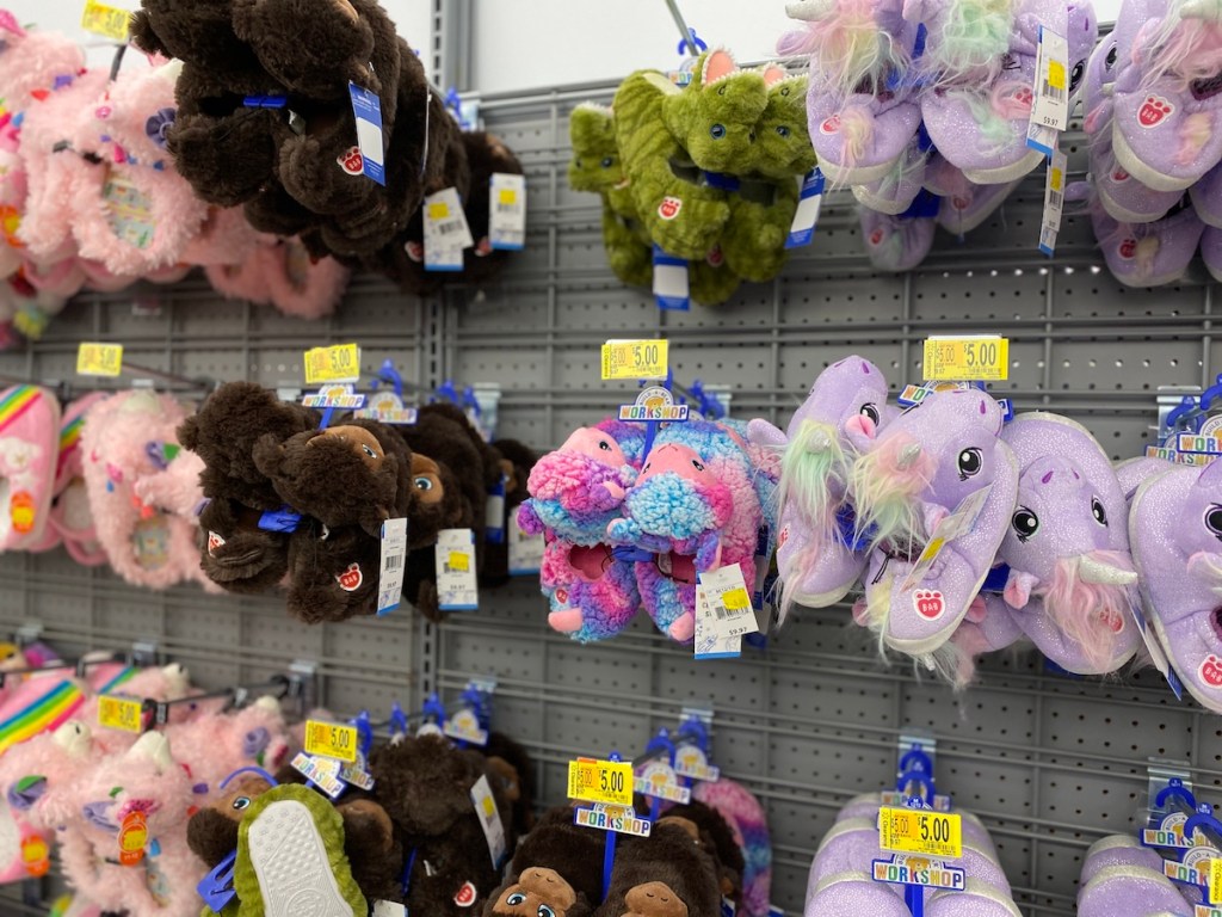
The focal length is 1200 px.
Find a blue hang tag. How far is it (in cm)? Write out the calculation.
Position in the image: (369, 133)
Edge pixels: (360, 87), (378, 184)
Size in pixels = sqrt((378 - 360)^2 + (184 - 87)^2) = 99 px
Actual size: about 7.7 cm
Depth = focal length * actual size / size in pixels = 1200 * 7.7 / 99 = 93.3 cm
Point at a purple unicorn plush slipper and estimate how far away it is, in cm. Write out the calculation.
Position in the image: (920, 504)
Edge pixels: (906, 651), (957, 389)
Size in pixels = sqrt((957 - 906)^2 + (651 - 389)^2) = 267 px
Actual size: about 18.1 cm
Depth = focal length * actual size / size in pixels = 1200 * 18.1 / 267 = 81.3 cm
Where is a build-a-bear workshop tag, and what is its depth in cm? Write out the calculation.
Position in the image: (489, 820)
Edge pixels: (479, 779), (500, 867)
Size in pixels = sqrt((500 - 479)^2 + (867 - 779)^2) = 90 px
Actual size: about 7.9 cm
Depth = focal length * actual size / size in pixels = 1200 * 7.9 / 90 = 105.3 cm
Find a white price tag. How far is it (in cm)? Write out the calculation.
Position in the image: (1054, 202)
Edge pixels: (1047, 254), (1059, 149)
Size in pixels = sqrt((1059 - 1047)^2 + (254 - 149)^2) = 106 px
Actual size: about 7.8 cm
Depth = focal length * actual size / size in pixels = 1200 * 7.8 / 106 = 88.3 cm
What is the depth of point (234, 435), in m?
0.925
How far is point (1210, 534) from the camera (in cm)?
77.9
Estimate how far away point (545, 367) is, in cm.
120.0
